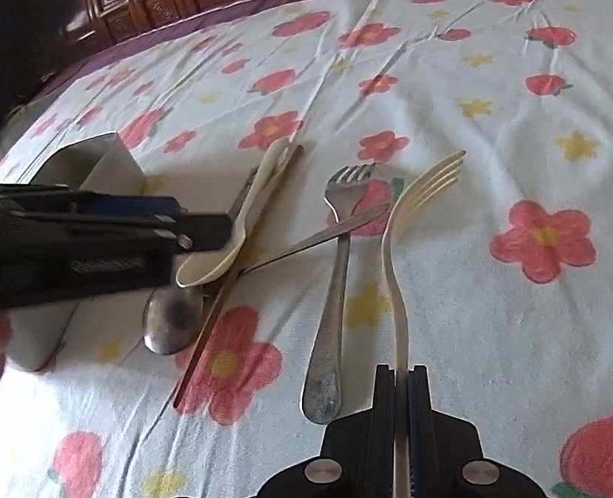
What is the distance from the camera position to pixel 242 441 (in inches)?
8.06

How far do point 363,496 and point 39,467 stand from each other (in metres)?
0.27

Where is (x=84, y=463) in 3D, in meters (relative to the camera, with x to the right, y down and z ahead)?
(-0.137, 0.121, 0.228)

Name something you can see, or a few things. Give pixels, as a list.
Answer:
- cream fork (400, 288)

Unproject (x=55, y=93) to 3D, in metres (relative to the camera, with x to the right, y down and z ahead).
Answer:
(-0.592, -0.351, 0.901)

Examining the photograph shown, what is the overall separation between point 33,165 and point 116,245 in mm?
605

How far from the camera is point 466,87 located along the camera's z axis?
33.3cm

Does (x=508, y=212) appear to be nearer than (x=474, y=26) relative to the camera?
Yes

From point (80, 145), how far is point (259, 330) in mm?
297

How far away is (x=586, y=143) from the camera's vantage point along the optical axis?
251 mm

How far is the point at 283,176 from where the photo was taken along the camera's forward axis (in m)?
0.33

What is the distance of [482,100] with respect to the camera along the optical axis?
1.036 ft

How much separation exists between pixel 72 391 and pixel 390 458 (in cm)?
25.9

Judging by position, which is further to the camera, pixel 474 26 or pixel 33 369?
pixel 474 26

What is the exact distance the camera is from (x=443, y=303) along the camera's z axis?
0.703ft

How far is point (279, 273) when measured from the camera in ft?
0.88

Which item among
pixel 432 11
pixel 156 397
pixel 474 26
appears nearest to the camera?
pixel 156 397

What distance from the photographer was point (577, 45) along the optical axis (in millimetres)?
332
